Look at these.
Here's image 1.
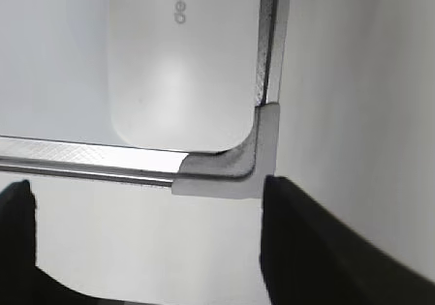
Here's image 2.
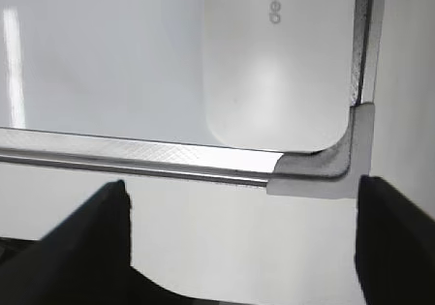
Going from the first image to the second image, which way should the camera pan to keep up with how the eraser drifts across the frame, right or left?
Right
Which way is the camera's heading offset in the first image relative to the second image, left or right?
Right
